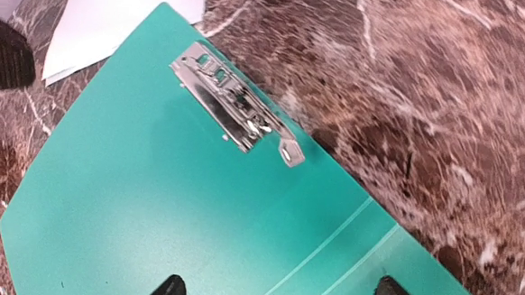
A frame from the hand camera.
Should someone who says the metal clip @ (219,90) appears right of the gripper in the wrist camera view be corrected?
yes
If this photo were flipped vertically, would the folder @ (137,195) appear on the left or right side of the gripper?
left
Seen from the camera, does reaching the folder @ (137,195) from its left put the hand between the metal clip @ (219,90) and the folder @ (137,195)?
no
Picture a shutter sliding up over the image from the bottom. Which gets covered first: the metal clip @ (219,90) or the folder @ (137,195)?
the folder
